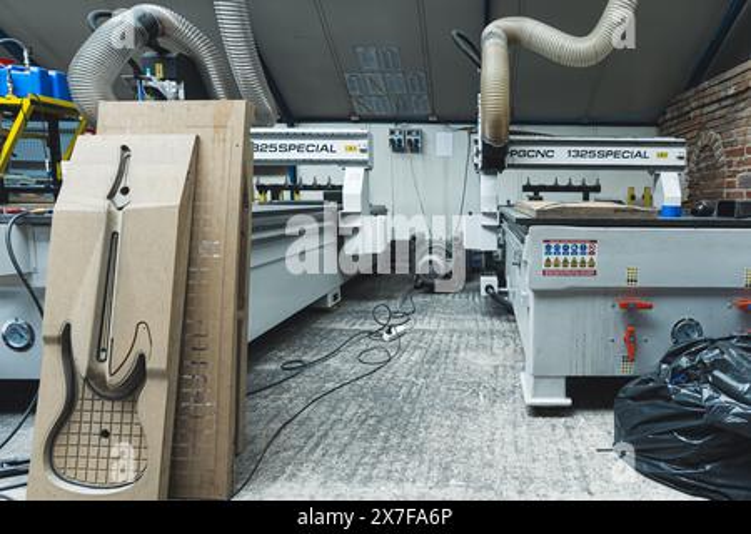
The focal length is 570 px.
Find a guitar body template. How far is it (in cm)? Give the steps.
Location: (115, 319)
Endpoints: (92, 496), (136, 136)
Span in pixels = sqrt((136 - 92)^2 + (496 - 136)^2) = 363 px
Actual span ≈ 107.4 cm
Depth = focal length * actual span / span in pixels = 570 * 107.4 / 363 = 168.6 cm
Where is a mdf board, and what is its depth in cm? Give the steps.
Location: (209, 286)
Endpoints: (199, 102), (216, 496)
Span in pixels = sqrt((216 - 199)^2 + (496 - 102)^2) = 394 px
Actual span ≈ 123.2 cm
Depth = focal length * actual span / span in pixels = 570 * 123.2 / 394 = 178.2 cm
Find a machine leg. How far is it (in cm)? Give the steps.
Location: (544, 391)
Endpoints: (521, 382), (569, 397)
Span in pixels = sqrt((569 - 521)^2 + (397 - 382)^2) = 50 px
Actual span ≈ 19.8 cm
Depth = focal length * actual span / span in pixels = 570 * 19.8 / 50 = 225.7 cm
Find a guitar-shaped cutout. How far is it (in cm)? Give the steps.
Location: (104, 381)
Endpoints: (94, 488), (124, 147)
Span in pixels = sqrt((124 - 94)^2 + (488 - 147)^2) = 342 px
Actual span ≈ 100.6 cm
Depth = focal length * actual span / span in pixels = 570 * 100.6 / 342 = 167.7 cm
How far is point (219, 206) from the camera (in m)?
1.794
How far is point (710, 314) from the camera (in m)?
2.151
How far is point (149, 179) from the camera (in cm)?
174.0
